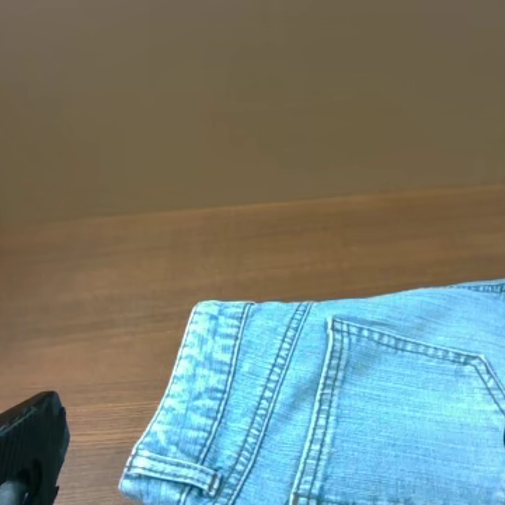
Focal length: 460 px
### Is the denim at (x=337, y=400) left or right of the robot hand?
Right.

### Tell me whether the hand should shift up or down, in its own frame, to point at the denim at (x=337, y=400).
Down.

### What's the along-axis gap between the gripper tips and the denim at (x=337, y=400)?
~14.6cm.

